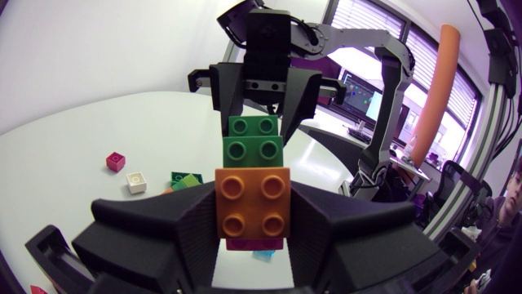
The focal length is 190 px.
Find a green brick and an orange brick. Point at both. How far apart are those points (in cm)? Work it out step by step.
Green brick: pixel (254, 140), depth ~ 9.3 cm
Orange brick: pixel (254, 200), depth ~ 8.0 cm
Offset in the image plane ~ 2.7 cm
Depth offset = 9.3 - 8.0 = 1.3 cm
Total distance = sqrt(offset in the image plane**2 + depth offset**2) = sqrt(2.7**2 + 1.3**2) = 3.0 cm
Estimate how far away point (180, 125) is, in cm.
57.4
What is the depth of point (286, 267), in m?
0.239
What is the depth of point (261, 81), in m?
0.178
